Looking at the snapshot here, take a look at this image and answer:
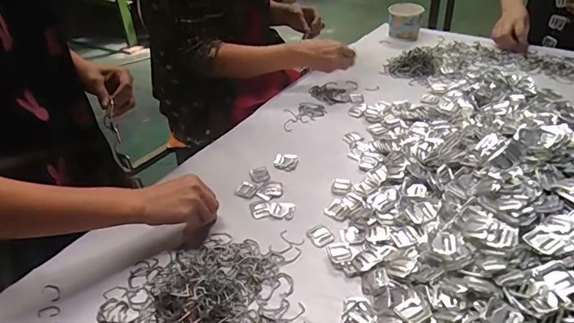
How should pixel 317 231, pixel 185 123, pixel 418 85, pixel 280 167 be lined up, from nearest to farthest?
pixel 317 231 < pixel 280 167 < pixel 418 85 < pixel 185 123

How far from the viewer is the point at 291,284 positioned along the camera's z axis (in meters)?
0.55

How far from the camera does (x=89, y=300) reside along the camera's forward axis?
541mm

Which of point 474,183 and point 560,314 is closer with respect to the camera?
point 560,314

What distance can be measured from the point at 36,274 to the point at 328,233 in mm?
402

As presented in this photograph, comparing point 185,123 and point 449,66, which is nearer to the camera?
point 449,66

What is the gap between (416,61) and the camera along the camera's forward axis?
106.6cm

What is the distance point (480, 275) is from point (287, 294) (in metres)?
0.22

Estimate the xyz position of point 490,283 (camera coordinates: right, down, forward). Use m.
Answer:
(0.221, 0.132, 0.469)

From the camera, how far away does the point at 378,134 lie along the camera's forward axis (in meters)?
0.83

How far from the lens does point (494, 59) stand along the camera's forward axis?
3.628 feet

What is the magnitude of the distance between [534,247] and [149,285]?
0.47m

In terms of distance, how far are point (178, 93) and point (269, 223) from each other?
0.60 m

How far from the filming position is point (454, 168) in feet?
2.07

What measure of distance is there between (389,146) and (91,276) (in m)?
0.52

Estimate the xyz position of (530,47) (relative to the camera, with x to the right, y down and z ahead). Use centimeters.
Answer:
(63.0, -29.6, 112.1)

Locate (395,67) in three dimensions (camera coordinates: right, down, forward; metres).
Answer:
(0.273, -0.235, 1.083)

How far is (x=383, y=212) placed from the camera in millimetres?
632

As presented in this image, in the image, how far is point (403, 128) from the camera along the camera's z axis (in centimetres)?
83.8

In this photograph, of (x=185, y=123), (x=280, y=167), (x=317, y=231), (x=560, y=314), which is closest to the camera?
(x=560, y=314)

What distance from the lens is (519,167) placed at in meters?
0.58

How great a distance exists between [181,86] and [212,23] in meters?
0.18

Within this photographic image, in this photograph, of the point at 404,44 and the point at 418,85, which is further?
the point at 404,44
